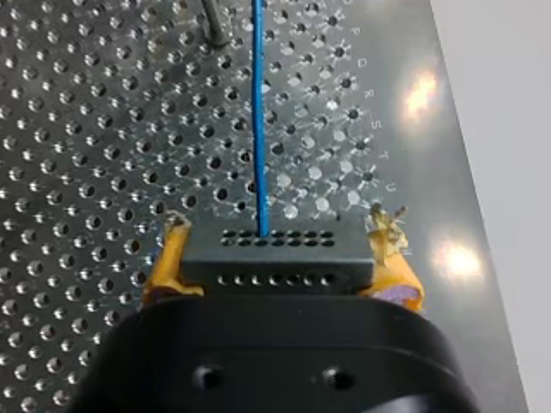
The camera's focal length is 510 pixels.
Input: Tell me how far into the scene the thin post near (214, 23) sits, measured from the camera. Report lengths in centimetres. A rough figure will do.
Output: around 31 cm
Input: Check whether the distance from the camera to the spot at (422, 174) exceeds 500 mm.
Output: no
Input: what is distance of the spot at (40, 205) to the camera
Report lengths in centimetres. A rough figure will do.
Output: around 32 cm
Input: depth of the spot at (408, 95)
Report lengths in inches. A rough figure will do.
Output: around 13 in
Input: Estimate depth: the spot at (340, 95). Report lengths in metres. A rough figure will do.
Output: around 0.32 m
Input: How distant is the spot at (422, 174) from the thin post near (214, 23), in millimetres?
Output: around 155 mm
